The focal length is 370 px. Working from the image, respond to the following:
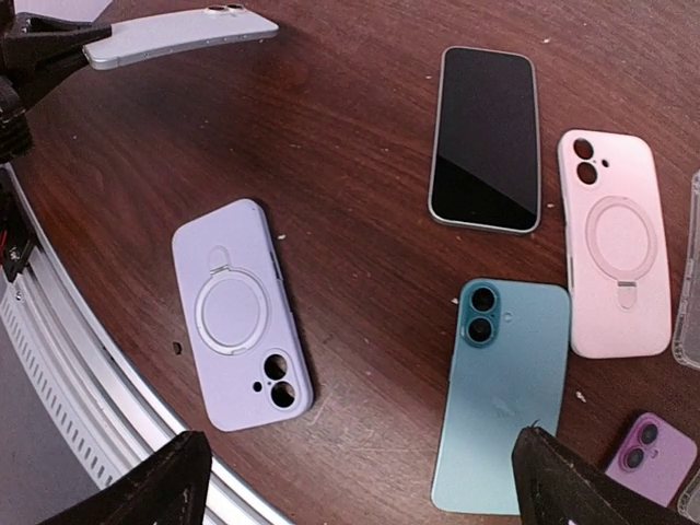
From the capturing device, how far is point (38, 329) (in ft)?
0.923

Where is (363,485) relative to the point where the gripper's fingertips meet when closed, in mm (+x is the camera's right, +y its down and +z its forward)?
(4, 87, 113)

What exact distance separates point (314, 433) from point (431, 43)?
301 mm

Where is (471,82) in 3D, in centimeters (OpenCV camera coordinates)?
(8.4, -12.8, 23.9)

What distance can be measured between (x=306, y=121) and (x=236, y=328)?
0.157 meters

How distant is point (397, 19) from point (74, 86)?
0.415 m

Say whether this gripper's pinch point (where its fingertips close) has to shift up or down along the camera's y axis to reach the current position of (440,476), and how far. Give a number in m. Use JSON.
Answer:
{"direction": "down", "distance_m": 0.075}

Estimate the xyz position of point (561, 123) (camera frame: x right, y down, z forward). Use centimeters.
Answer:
(15.0, -9.9, 22.8)

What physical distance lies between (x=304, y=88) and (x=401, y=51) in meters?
0.083

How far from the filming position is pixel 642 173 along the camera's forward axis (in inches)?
7.84

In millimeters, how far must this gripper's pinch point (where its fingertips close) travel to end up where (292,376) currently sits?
129

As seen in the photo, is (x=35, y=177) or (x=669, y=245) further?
(x=35, y=177)

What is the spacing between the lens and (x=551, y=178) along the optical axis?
0.222 meters

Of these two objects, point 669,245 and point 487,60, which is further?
point 487,60

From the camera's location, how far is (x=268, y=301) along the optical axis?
23.0 cm

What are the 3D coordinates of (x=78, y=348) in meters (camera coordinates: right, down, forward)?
(-0.251, 0.080, 0.266)

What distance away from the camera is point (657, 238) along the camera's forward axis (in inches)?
7.48

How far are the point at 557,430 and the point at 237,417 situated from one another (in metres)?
0.202

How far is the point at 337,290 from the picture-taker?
0.234 m

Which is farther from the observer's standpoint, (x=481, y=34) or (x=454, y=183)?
(x=481, y=34)

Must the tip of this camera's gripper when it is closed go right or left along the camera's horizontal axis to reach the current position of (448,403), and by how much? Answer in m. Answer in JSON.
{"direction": "right", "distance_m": 0.053}

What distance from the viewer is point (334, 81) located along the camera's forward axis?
0.269 metres

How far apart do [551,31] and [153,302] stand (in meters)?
0.397

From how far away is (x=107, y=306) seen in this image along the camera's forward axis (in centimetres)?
26.8

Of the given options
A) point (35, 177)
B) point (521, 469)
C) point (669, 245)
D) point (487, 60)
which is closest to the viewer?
point (521, 469)

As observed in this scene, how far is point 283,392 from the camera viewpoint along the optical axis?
0.223 meters

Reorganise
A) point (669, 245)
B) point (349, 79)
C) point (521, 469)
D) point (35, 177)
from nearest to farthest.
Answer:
1. point (521, 469)
2. point (669, 245)
3. point (349, 79)
4. point (35, 177)
